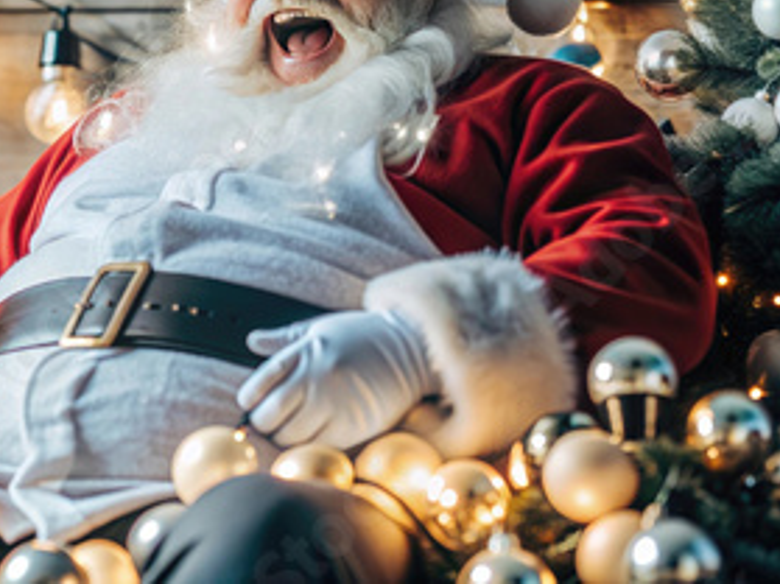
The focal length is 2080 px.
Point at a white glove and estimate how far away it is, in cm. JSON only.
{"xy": [336, 378], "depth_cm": 210.5}
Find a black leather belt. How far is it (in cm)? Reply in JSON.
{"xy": [135, 314], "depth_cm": 229.5}
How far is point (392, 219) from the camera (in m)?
2.39
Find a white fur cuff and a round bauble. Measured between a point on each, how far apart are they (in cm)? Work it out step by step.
White fur cuff: pixel (482, 347), depth ≈ 211.5 cm
Round bauble: pixel (588, 476), depth ≈ 195.2 cm
Offset across the image ≈ 13.2 cm
Depth offset = 211.5 - 195.2 = 16.3 cm
Distance = √(offset across the image² + depth offset²) = √(13.2² + 16.3²) = 21.0 cm
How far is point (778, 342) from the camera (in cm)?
238.5
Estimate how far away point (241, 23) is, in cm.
267.1
